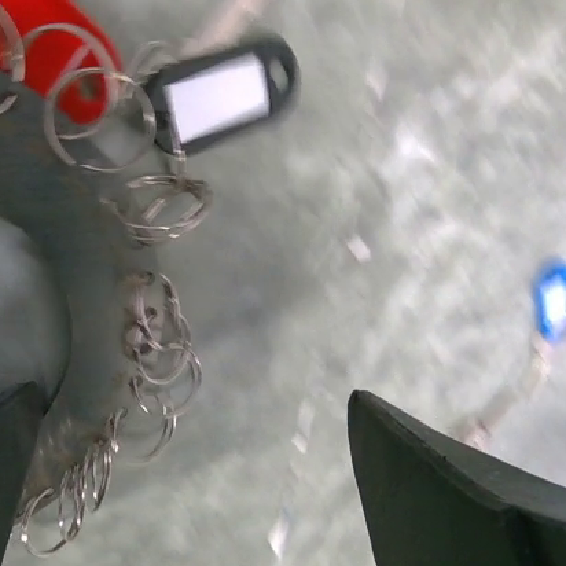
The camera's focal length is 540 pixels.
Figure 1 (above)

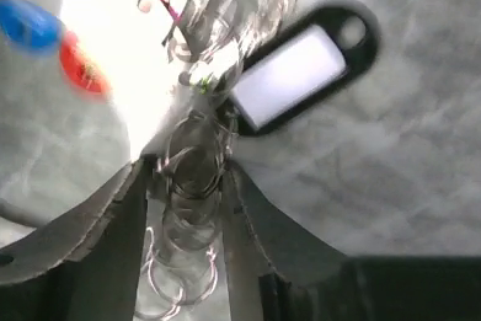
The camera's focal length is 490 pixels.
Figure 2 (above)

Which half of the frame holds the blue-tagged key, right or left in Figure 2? left
